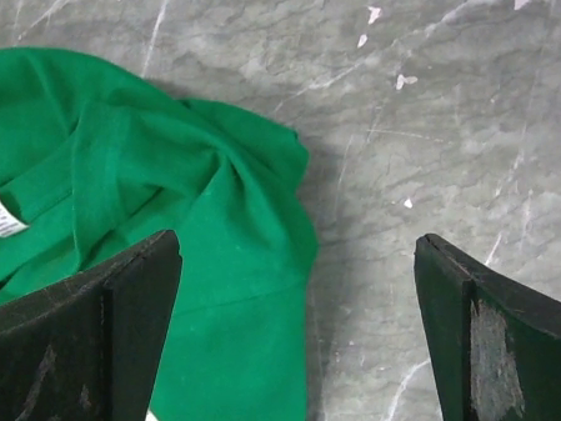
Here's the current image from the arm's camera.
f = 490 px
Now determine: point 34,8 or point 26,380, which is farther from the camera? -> point 34,8
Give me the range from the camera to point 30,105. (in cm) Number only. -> 28.5
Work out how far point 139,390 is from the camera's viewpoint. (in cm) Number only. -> 12.0
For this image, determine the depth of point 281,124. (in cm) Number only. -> 28.7
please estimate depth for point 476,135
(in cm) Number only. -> 25.5
